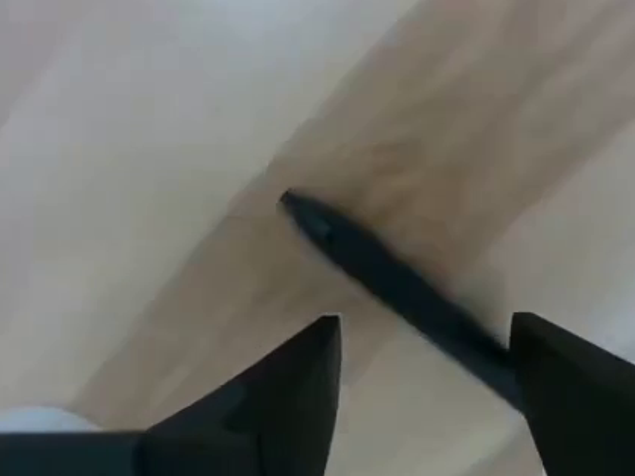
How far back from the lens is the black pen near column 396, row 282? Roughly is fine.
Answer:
4 inches.
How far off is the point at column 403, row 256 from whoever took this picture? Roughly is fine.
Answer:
4 inches.
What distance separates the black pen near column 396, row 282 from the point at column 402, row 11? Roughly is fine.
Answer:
2 inches.
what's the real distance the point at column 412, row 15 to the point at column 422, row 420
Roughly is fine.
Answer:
4 inches.
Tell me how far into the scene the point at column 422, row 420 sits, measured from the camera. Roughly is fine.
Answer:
5 inches.
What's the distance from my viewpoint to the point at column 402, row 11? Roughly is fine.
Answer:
4 inches.
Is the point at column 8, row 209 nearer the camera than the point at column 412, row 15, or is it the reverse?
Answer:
The point at column 412, row 15.
